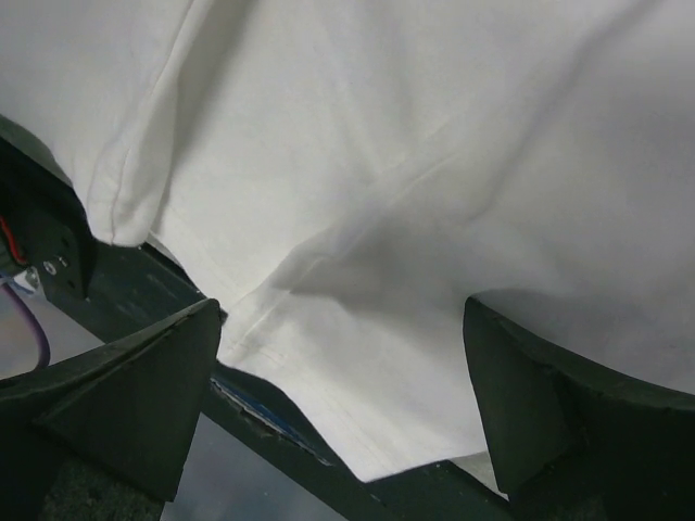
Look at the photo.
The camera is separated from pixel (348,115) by 13.4cm.
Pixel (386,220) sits 14.2cm from the camera.
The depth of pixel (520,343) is 10.2cm.
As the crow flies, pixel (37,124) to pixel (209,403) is 19.0cm.
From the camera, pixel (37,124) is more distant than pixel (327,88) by 8.0cm.
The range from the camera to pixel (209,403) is 28.5cm.
